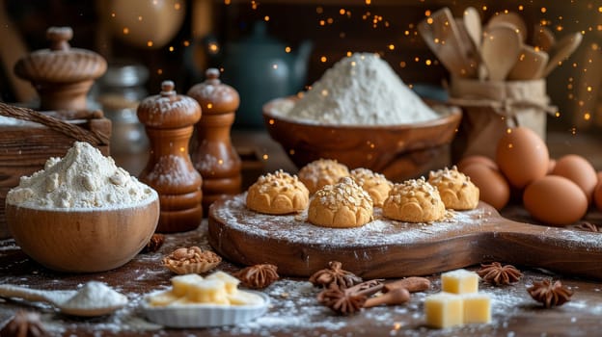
Tell me the width of the teal ceramic teapot in the real world.
=> about 0.18m
would the burlap-wrapped utensil holder be more than 0.08m across
=> yes
How much distance lies between the large wooden bowl of flour at <368, 141> and the teal ceramic teapot at <261, 71>, point to point?
=> about 0.55m
distance from the wooden pepper mill at <172, 158> to the white ceramic dish at <205, 314>?
=> about 0.30m
closer to camera: the white ceramic dish or the wooden pepper mill at <172, 158>?
=> the white ceramic dish
How long is the large wooden bowl of flour at <368, 141>?
=> about 0.22m
